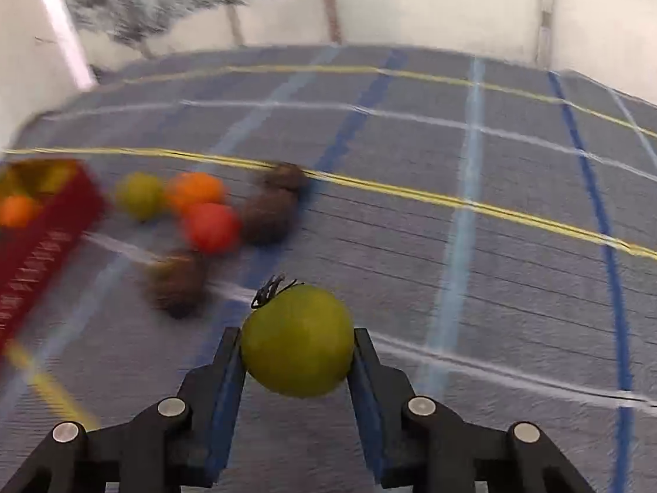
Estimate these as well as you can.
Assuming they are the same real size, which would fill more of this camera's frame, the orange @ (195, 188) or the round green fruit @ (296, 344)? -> the round green fruit
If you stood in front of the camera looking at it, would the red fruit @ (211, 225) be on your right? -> yes
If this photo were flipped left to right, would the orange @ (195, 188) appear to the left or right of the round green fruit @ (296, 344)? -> right
